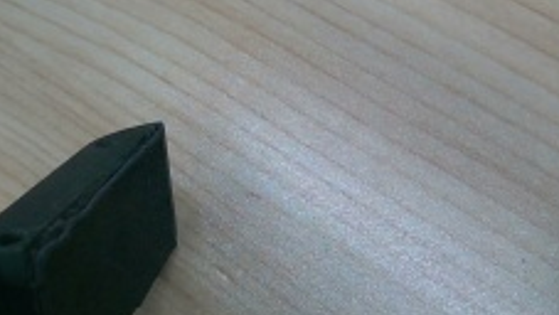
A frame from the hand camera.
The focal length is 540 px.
Question: How far is point (232, 161) from where the picture was taken?
Answer: 11.0cm

Question: Quick one: depth of point (8, 102)?
Answer: 12.3cm

Question: What's the z-distance of point (331, 195) from the camera?
Answer: 10.5cm

Question: How far back from the lens is point (515, 79)?
Answer: 10.8cm

Question: Depth to point (540, 281), please.
Answer: 9.3cm

